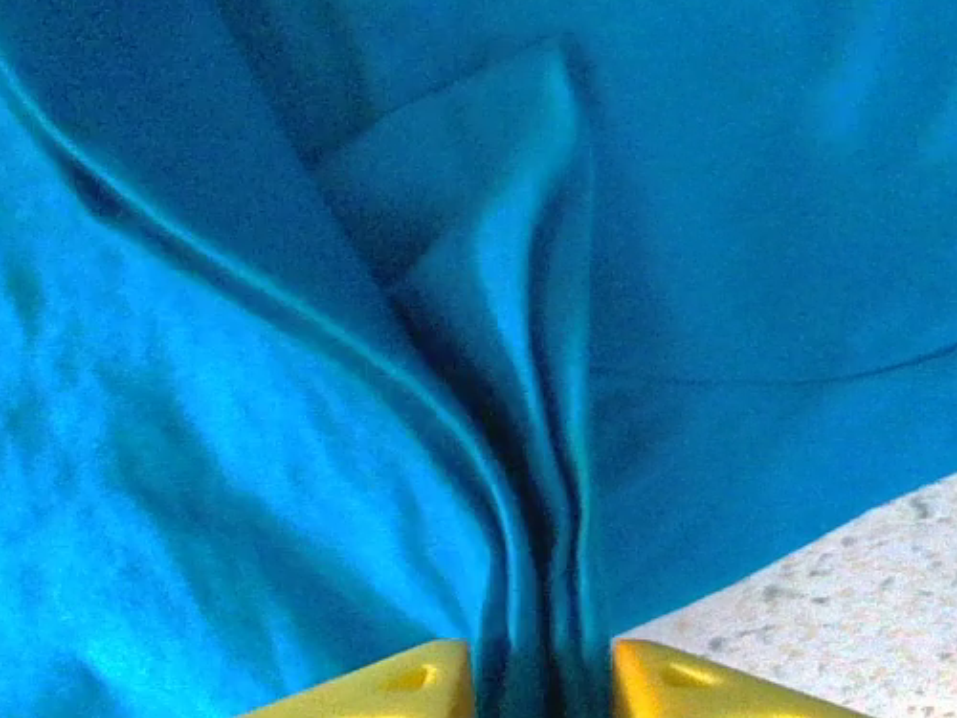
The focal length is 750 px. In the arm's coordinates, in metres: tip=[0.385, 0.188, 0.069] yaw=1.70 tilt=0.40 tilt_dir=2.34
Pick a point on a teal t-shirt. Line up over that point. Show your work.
Teal t-shirt: at (529, 510)
Going straight down, the gripper lands at: (475, 567)
Error right in the image ≈ 0.010 m
Error up in the image ≈ 0.008 m
Image right, in the arm's axes = (cos(yaw), sin(yaw)) = (cos(1.70), sin(1.70)) = (-0.129, 0.992)
Image up, in the arm's axes = (-sin(yaw), cos(yaw)) = (-0.992, -0.129)
Move = error right * image right + error up * image up = 0.010 * (-0.129, 0.992) + 0.008 * (-0.992, -0.129) = (-0.009, 0.009) m
New position = tip + move = (0.385, 0.188) + (-0.009, 0.009) = (0.376, 0.197) m
Length of the move = sqrt((-0.009)^2 + 0.009^2) = 0.013 m
Lined up before moving (within 0.02 m)? 0.013 < 0.02, so yes
